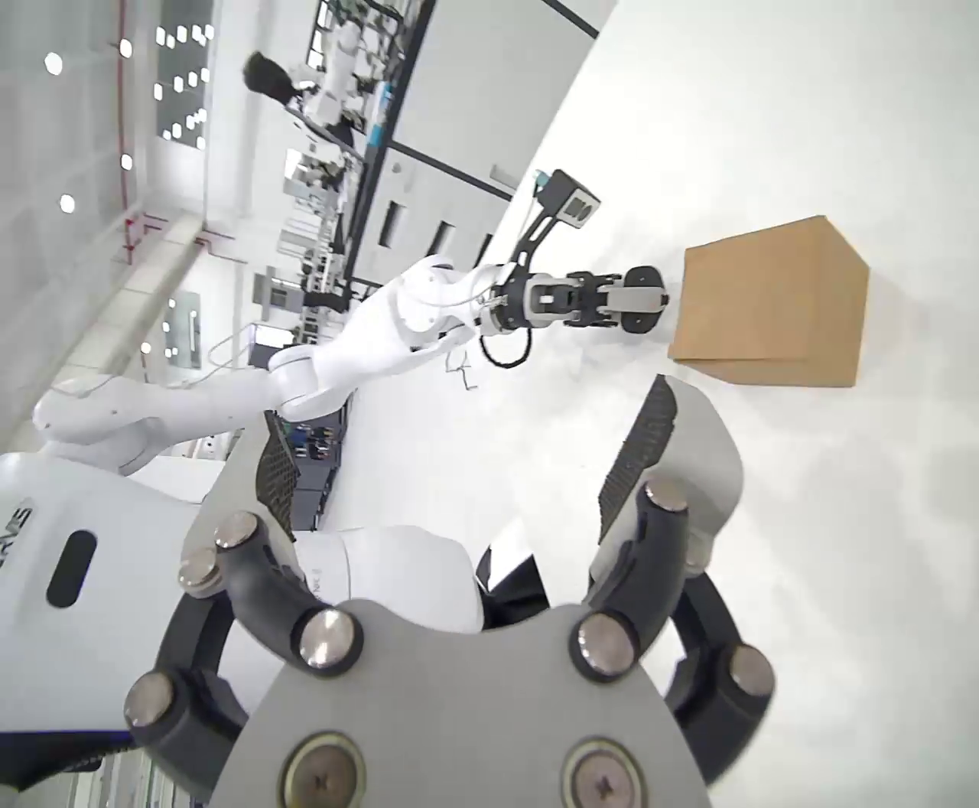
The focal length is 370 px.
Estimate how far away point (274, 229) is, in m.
5.717
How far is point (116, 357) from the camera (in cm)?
467.8
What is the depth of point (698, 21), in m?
0.363
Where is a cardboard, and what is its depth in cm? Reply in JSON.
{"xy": [773, 304], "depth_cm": 20.0}
